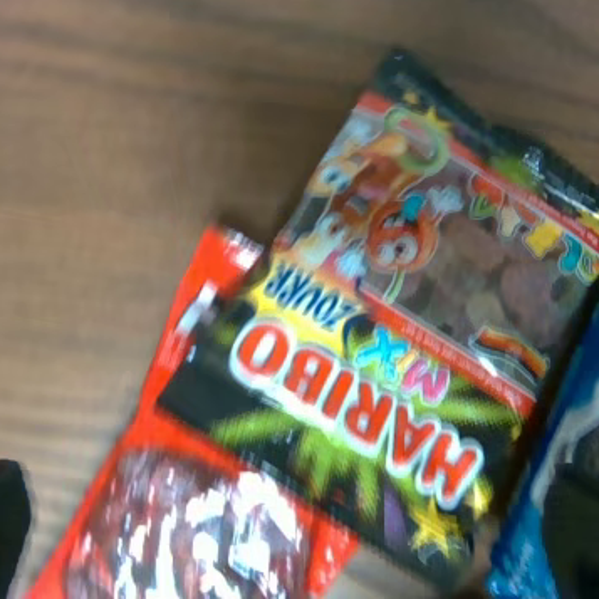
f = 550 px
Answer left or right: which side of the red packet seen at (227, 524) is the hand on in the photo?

right

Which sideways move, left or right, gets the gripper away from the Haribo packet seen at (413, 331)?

left

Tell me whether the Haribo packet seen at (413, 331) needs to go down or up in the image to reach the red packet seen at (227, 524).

down

